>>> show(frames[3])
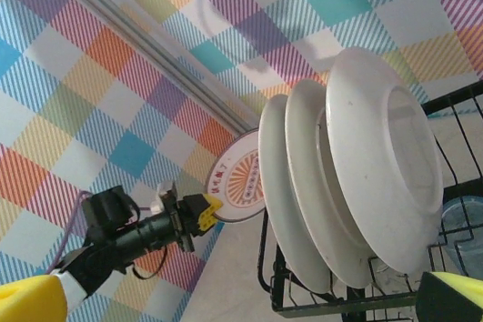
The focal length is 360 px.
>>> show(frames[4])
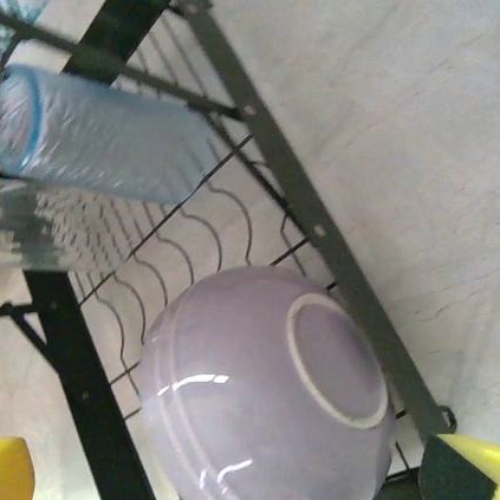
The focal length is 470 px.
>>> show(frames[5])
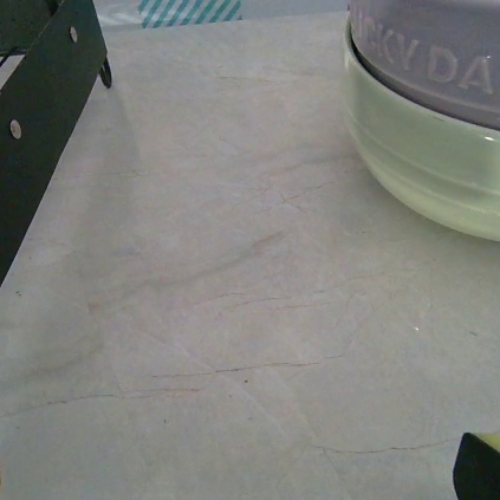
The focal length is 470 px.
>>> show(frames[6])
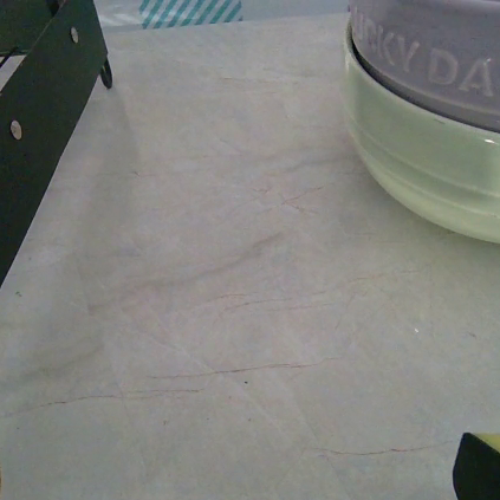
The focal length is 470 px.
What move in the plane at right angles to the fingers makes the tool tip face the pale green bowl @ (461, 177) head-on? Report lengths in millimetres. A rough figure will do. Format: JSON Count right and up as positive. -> {"right_mm": 80, "up_mm": 36}
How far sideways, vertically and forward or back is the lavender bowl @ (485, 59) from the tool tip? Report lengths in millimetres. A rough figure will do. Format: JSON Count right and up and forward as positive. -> {"right_mm": 72, "up_mm": 72, "forward_mm": 75}
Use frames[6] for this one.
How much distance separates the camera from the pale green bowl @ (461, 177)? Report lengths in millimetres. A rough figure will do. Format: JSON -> {"result_mm": 156}
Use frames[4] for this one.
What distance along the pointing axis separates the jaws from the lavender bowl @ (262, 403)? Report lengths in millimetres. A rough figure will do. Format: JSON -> {"result_mm": 85}
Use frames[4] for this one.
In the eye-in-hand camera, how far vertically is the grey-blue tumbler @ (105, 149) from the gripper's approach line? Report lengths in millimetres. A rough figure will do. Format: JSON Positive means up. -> {"up_mm": 17}
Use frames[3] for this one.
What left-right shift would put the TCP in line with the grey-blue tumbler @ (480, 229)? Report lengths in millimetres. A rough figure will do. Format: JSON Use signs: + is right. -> {"right_mm": 242}
